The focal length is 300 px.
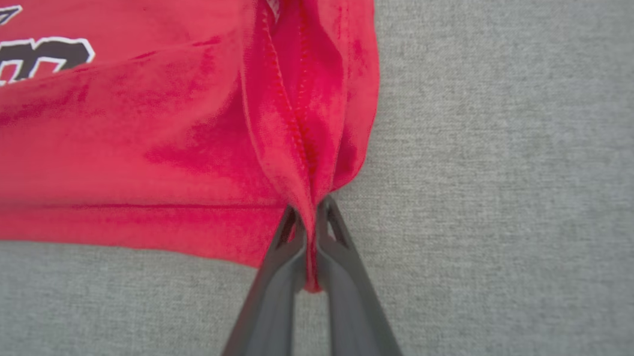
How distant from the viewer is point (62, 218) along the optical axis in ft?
0.413

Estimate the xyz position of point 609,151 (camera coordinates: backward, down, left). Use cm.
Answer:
(-11.3, -1.0, -11.0)

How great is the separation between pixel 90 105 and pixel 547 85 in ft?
0.658

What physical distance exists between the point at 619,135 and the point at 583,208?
3.4 centimetres

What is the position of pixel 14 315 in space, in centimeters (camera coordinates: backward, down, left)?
(-11.8, 6.2, 13.5)

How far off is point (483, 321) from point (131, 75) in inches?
6.87

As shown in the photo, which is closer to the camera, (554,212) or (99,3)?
(554,212)

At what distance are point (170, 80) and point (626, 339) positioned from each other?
0.199 meters

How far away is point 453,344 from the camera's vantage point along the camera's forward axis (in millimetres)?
102

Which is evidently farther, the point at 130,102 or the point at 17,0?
the point at 17,0

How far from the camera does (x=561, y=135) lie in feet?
0.381

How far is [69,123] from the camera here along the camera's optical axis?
133 millimetres

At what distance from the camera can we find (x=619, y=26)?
129mm

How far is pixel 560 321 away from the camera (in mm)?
101

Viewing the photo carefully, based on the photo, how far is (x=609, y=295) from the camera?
10.2cm

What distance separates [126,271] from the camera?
11.8 cm

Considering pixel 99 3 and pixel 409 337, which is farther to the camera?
pixel 99 3

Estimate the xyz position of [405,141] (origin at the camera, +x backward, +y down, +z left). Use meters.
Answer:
(-0.122, -0.015, -0.036)

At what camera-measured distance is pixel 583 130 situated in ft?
0.380

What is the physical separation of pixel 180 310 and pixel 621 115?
0.617ft

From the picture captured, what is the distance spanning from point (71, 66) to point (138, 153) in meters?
0.066

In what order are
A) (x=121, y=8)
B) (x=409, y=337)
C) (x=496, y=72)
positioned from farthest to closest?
1. (x=121, y=8)
2. (x=496, y=72)
3. (x=409, y=337)

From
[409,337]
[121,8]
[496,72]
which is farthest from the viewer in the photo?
[121,8]
